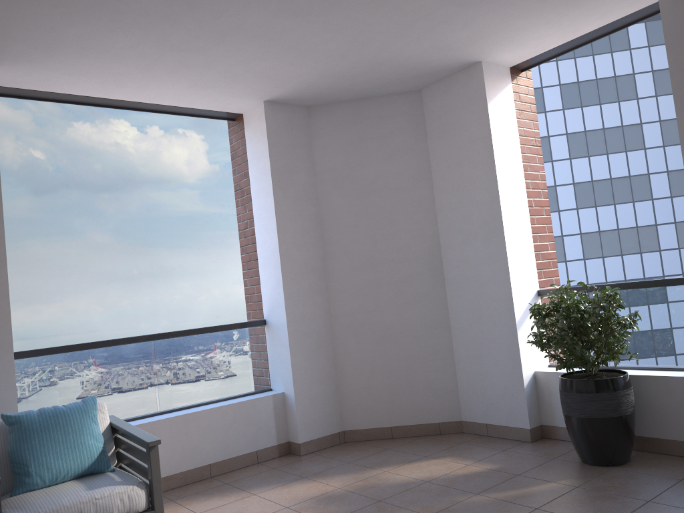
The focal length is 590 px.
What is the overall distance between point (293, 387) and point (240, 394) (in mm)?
454

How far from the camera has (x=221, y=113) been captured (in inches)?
200

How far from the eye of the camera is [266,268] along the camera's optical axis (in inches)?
196

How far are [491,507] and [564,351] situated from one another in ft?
3.72

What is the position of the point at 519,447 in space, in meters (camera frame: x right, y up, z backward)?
(1.28, -1.38, -4.27)

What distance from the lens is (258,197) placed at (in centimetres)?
504

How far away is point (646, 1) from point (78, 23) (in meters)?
3.49

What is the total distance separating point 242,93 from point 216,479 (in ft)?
9.65

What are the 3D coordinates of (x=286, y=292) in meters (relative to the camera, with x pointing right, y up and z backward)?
(-0.45, -0.30, -4.81)

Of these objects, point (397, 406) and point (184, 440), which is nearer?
point (184, 440)

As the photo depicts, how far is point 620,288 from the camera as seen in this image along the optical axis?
162 inches

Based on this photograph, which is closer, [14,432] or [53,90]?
[14,432]

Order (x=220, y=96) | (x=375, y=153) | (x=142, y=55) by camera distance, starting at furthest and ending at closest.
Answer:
1. (x=375, y=153)
2. (x=220, y=96)
3. (x=142, y=55)

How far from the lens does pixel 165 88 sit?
4394 millimetres

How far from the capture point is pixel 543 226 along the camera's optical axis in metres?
4.79

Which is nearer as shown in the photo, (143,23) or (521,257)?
(143,23)

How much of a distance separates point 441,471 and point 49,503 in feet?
7.70

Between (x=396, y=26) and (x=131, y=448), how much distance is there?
3.03 metres

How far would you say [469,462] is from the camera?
4056mm

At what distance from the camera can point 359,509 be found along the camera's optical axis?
11.2 feet

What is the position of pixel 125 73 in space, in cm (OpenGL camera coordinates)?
(-148, 125, -405)

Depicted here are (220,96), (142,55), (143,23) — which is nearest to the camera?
(143,23)

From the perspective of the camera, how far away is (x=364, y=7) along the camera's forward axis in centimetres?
349
